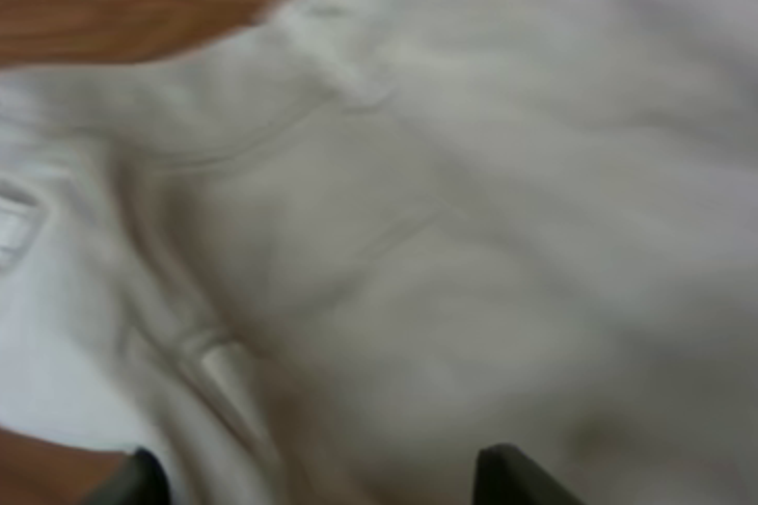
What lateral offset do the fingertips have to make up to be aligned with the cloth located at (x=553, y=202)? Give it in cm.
Right: 6.2 centimetres.
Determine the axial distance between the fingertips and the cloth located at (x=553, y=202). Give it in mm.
Around 103 millimetres.
